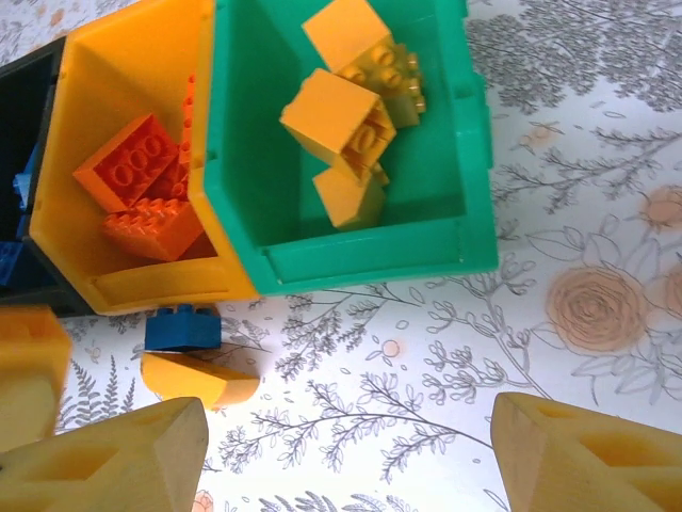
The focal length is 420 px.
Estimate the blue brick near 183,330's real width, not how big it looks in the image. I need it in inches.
about 1.0 inches

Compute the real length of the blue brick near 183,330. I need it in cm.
about 4.3 centimeters

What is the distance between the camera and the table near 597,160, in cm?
about 20.1 centimeters

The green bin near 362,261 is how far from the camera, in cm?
about 19.4 centimeters

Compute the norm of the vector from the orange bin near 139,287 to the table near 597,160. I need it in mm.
about 255 millimeters

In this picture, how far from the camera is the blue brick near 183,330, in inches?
about 9.2 inches

